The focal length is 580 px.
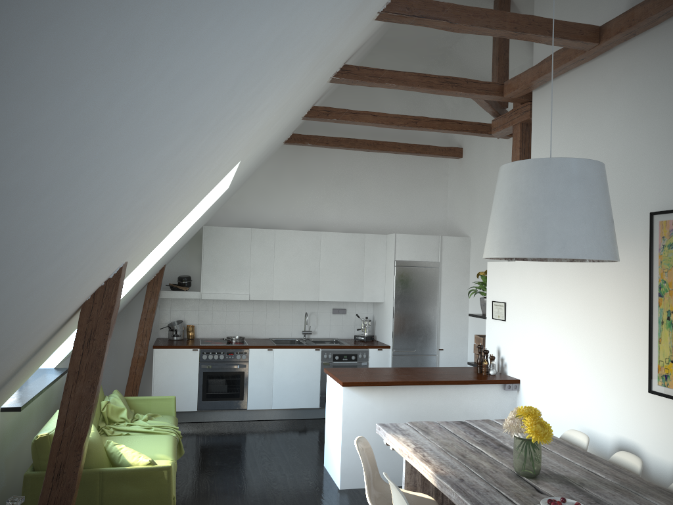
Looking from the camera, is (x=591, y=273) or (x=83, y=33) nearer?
(x=83, y=33)

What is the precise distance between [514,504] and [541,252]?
120cm

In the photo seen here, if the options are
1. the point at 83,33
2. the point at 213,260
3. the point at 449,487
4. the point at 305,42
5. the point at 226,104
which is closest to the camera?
the point at 83,33

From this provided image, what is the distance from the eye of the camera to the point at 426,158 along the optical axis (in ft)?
27.8

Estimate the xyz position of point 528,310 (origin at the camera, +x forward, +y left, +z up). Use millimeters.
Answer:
(5237, -1727, -523)

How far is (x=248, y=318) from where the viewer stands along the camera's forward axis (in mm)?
7804

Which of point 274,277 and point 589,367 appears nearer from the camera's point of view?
point 589,367

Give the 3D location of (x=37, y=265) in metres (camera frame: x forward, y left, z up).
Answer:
(1.34, 0.69, -0.03)

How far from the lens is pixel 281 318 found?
7.91 meters

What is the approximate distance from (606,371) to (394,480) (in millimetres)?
2018

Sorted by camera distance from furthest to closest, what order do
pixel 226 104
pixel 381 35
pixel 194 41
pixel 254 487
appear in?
pixel 381 35, pixel 254 487, pixel 226 104, pixel 194 41

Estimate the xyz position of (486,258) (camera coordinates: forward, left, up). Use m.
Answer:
(3.15, -0.81, -0.03)

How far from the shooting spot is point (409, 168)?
27.6 feet

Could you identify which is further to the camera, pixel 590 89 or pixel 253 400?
pixel 253 400

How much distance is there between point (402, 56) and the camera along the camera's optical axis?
7.83 m

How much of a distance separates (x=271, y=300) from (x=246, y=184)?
160 centimetres

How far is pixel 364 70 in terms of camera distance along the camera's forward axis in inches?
198

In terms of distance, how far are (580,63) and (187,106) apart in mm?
3951

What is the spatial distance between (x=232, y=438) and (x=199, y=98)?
558cm

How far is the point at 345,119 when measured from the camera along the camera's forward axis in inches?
250

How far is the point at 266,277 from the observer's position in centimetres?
741

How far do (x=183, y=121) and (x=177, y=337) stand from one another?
631 centimetres

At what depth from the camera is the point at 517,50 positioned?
6599mm
